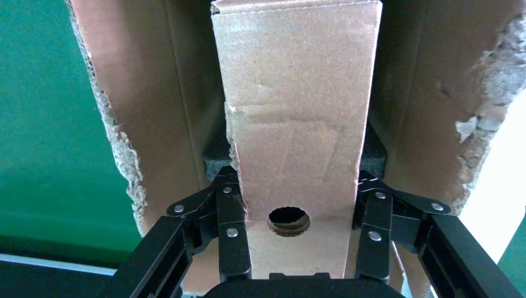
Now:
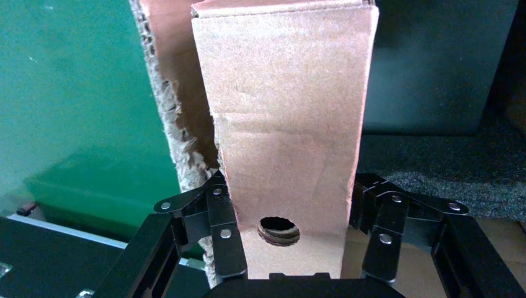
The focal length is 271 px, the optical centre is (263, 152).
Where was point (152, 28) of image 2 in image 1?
[93, 63]
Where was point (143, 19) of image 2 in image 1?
[88, 59]
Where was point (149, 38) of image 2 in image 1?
[92, 68]
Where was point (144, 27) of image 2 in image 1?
[89, 62]
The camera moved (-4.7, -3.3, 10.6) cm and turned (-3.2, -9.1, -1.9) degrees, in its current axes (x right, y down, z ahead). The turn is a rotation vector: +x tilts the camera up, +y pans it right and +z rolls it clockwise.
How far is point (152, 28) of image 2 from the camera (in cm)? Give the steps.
Match in image 1: (93, 63)
Lens distortion: small
With the camera's turn undone = (93, 63) rotated by (3.2, 9.1, 1.9) degrees = (148, 49)
Shift in y = 49 - 28 = 21 px
Pixels from centre = 49 - 152 = -103 px
Depth = (focal length * move down - pixels from centre * move ahead) / shift = (271 * (-3.3) - (-103) * 10.6) / 21 = (-894.3 - (-1091.8)) / 21 = 197.5 / 21 = 9.4 cm
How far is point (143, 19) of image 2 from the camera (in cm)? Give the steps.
Match in image 1: (88, 59)
Lens distortion: small
With the camera's turn undone = (88, 59) rotated by (3.2, 9.1, 1.9) degrees = (144, 45)
Shift in y = 45 - 19 = 26 px
Pixels from centre = 45 - 152 = -107 px
Depth = (focal length * move down - pixels from centre * move ahead) / shift = (271 * (-3.3) - (-107) * 10.6) / 26 = (-894.3 - (-1134.2)) / 26 = 239.9 / 26 = 9.2 cm
